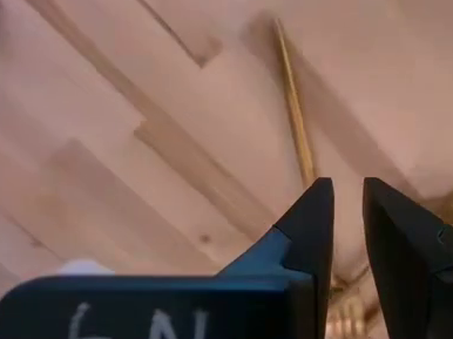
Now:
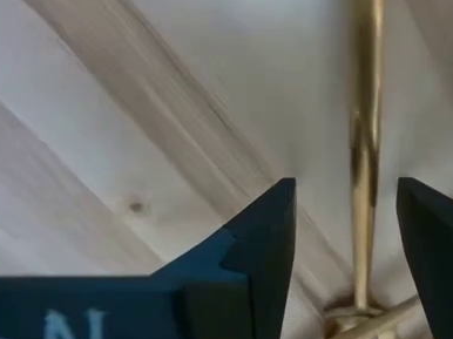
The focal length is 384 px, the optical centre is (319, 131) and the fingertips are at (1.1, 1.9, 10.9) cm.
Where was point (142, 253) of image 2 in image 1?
[210, 265]
